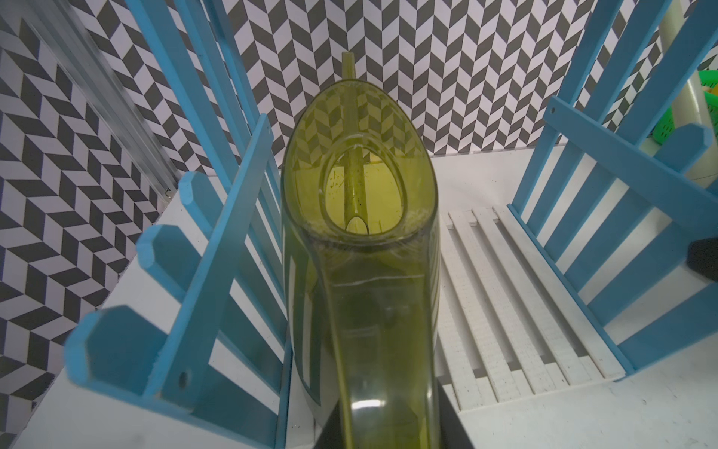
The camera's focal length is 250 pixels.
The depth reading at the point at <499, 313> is 24.4 centimeters.
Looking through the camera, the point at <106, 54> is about 32.8 centimeters away.
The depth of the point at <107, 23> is 30.9 centimeters.
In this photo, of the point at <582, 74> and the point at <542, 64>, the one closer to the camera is the point at <582, 74>.
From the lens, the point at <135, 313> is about 7.4 centimeters away.
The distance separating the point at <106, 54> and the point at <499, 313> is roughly 56.1 centimeters.
